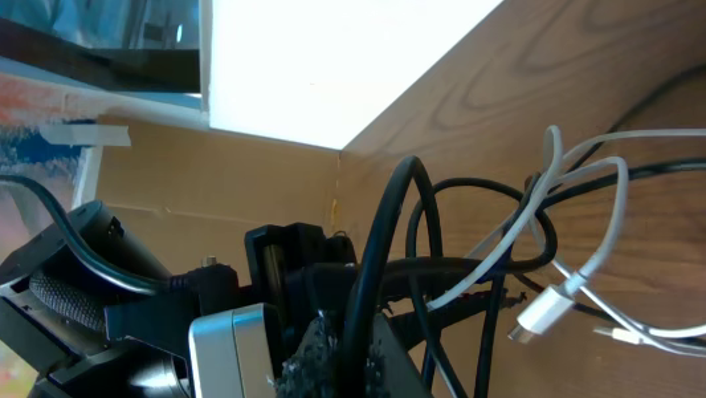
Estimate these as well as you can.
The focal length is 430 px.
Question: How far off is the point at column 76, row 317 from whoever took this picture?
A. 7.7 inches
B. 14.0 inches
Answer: A

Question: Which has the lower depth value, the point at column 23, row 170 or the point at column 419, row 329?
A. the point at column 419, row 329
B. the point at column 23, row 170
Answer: A

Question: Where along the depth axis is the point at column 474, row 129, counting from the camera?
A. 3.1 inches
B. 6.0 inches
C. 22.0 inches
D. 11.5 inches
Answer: C

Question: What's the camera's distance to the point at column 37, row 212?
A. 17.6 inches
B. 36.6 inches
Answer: B

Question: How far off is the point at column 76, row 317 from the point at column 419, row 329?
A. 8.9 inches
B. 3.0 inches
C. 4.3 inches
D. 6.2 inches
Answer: D

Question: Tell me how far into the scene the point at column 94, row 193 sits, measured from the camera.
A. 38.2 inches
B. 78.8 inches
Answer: A

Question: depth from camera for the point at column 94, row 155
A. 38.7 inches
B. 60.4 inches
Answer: A

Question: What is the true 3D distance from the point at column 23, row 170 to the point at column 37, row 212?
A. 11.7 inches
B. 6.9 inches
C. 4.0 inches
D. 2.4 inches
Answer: C

